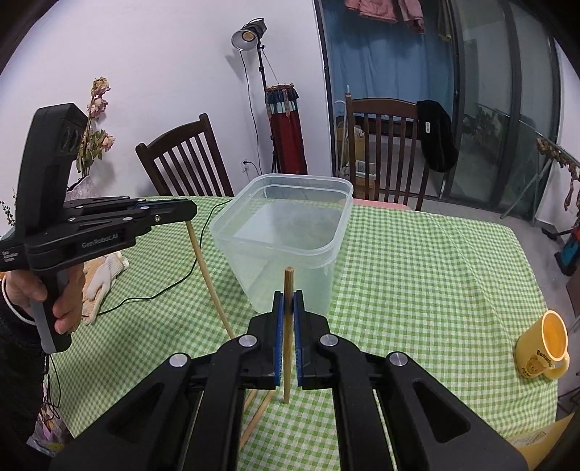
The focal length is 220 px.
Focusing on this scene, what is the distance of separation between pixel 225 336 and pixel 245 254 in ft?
0.53

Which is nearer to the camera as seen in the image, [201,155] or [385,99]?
[385,99]

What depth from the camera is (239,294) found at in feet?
1.26

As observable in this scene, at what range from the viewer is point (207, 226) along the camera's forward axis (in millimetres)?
552

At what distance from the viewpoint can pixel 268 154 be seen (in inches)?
69.81

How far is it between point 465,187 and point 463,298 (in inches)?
78.07

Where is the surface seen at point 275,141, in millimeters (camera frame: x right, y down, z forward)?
(-95, -755, 1592)

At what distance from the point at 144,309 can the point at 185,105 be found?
3.619 ft

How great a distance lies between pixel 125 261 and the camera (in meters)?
0.47

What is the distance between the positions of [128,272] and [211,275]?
0.832ft

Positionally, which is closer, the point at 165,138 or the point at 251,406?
the point at 251,406

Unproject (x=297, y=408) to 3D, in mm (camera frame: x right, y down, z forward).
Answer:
(12, 214, 227)

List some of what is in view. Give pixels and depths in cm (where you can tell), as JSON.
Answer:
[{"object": "yellow mug", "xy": [544, 341]}, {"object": "container", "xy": [326, 232], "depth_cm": 35.4}]

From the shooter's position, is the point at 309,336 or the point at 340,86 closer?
the point at 309,336

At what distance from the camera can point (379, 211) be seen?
1.656ft

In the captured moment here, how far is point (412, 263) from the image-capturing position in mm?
374

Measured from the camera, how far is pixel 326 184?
29.7 centimetres

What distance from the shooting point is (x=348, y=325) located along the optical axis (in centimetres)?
30.8
